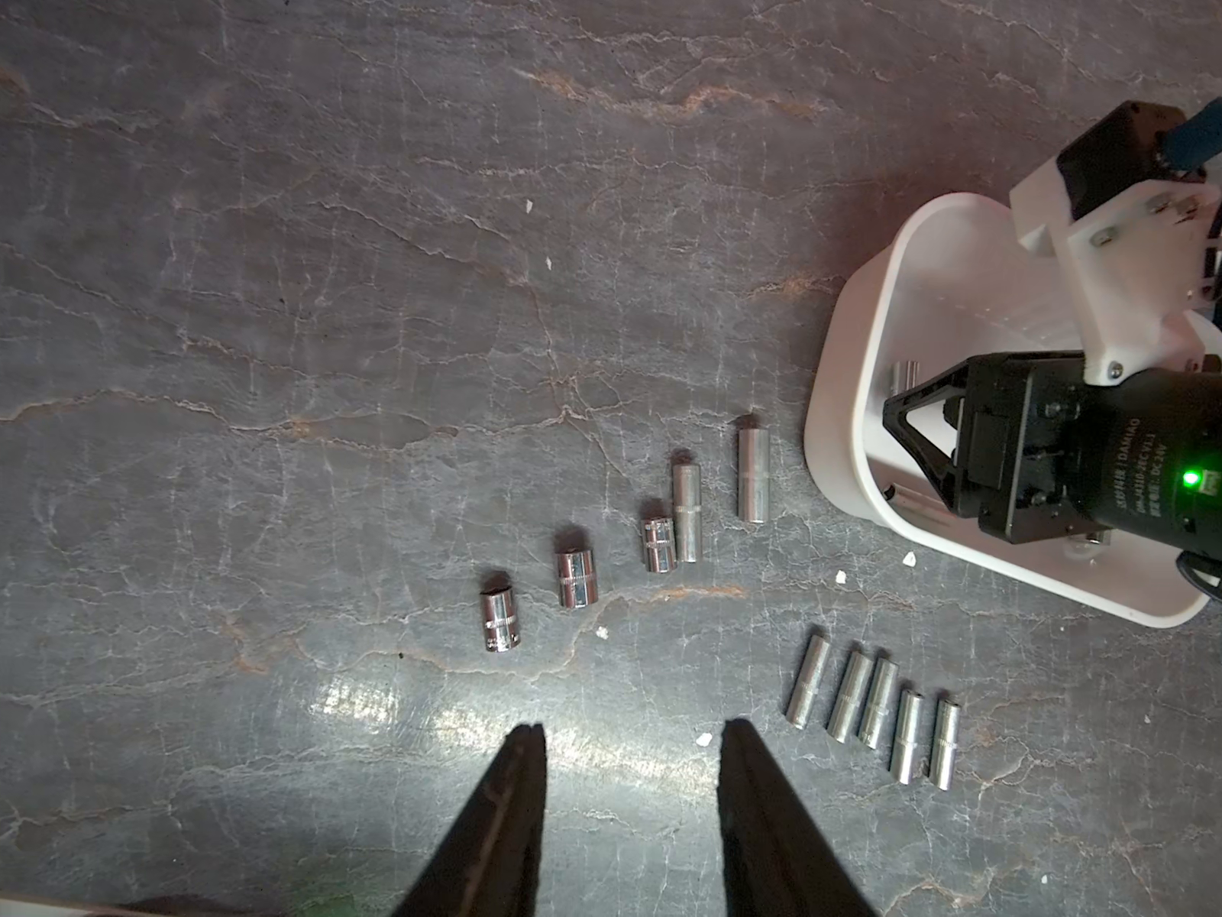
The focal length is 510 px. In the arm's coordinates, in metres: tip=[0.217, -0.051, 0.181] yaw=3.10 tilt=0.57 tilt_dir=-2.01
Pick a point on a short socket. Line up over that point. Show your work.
Short socket: pixel (572, 562)
Spot straight below the gripper: (551, 579)
Error right in the image: about 0.009 m
Error up in the image: about 0.010 m
Image right, in the arm's axes = (cos(yaw), sin(yaw)) = (cos(3.10), sin(3.10)) = (-0.999, 0.042)
Image up, in the arm's axes = (-sin(yaw), cos(yaw)) = (-0.042, -0.999)
Move = error right * image right + error up * image up = 0.009 * (-0.999, 0.042) + 0.010 * (-0.042, -0.999) = (-0.009, -0.010) m
Target = tip + move = (0.217, -0.051) + (-0.009, -0.010) = (0.208, -0.061) m
Distance to move = sqrt((-0.009)^2 + (-0.010)^2) = 0.013 m
Lined up before the move (within 0.02 m)? 0.013 < 0.02, so yes
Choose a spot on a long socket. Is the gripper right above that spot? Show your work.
Long socket: pixel (858, 670)
Spot straight below the gripper: (551, 579)
Error right in the image: about 0.173 m
Error up in the image: about -0.055 m
Image right, in the arm's axes = (cos(yaw), sin(yaw)) = (cos(3.10), sin(3.10)) = (-0.999, 0.042)
Image up, in the arm's axes = (-sin(yaw), cos(yaw)) = (-0.042, -0.999)
Move = error right * image right + error up * image up = 0.173 * (-0.999, 0.042) + (-0.055) * (-0.042, -0.999) = (-0.171, 0.062) m
Target = tip + move = (0.217, -0.051) + (-0.171, 0.062) = (0.046, 0.011) m
Distance to move = sqrt((-0.171)^2 + 0.062^2) = 0.182 m
Lined up (within 0.02 m)? 0.182 >= 0.02, so no
